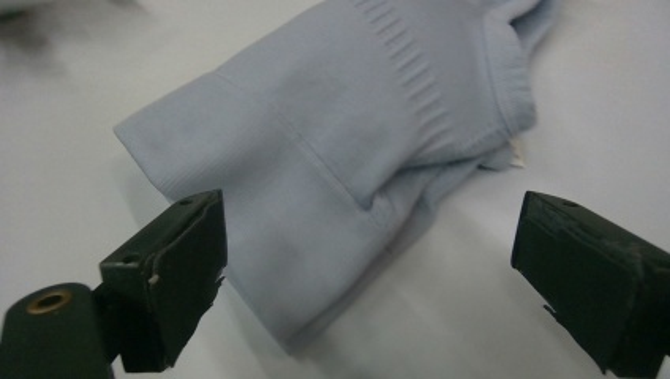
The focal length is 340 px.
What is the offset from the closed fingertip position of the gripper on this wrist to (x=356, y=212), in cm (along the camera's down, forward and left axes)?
(0.4, 4.1, -0.1)

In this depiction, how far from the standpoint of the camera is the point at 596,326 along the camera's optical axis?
0.225 feet

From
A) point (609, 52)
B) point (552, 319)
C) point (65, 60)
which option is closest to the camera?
point (552, 319)

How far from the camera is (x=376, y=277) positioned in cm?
14.4

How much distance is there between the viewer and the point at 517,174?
173 mm

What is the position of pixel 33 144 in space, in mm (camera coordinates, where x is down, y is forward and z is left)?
(-28, 217, 192)

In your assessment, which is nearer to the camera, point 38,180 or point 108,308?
point 108,308

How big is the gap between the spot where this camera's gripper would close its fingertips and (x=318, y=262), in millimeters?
41

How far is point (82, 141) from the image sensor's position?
216 mm

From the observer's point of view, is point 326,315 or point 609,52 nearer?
point 326,315

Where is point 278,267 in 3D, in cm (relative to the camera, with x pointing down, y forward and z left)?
(3.3, 14.4, 2.3)

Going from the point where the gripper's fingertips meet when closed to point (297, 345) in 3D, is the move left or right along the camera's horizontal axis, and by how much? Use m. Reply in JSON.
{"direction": "left", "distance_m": 0.023}

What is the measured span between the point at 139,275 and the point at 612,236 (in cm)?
9.1

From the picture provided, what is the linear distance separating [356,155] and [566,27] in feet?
0.703

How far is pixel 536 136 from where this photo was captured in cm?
18.8

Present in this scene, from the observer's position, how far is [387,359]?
0.412 feet

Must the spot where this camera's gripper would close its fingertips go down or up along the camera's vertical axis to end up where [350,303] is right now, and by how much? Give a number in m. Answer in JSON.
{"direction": "down", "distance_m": 0.040}

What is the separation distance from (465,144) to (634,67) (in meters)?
0.151

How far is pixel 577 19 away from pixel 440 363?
27.8cm

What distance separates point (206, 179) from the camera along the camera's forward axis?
0.156 metres

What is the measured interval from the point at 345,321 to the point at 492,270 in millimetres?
65

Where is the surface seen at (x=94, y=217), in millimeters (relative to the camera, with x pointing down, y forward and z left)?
(15, 177, 125)

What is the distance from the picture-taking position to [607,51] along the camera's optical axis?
9.14 inches

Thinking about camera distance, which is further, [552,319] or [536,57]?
[536,57]

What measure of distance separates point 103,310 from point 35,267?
0.140 m

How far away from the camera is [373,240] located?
0.482ft

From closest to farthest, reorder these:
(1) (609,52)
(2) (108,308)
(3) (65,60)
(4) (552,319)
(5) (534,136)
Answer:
(2) (108,308) < (4) (552,319) < (5) (534,136) < (1) (609,52) < (3) (65,60)
